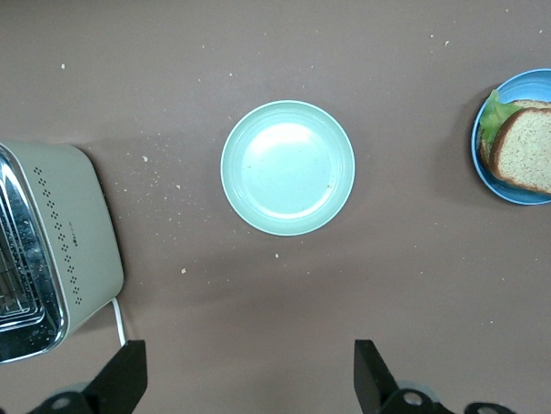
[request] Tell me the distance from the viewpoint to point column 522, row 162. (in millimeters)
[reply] Roughly 491 mm from the viewpoint.
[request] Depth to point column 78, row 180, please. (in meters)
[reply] Roughly 0.470 m.
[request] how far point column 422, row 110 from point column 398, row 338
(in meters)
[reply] Estimated: 0.370 m.
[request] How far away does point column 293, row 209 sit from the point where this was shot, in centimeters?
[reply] It's 54.7 cm away.
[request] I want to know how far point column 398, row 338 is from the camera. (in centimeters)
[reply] The camera is 58.3 cm from point column 398, row 338.
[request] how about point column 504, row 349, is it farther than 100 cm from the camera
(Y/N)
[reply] N
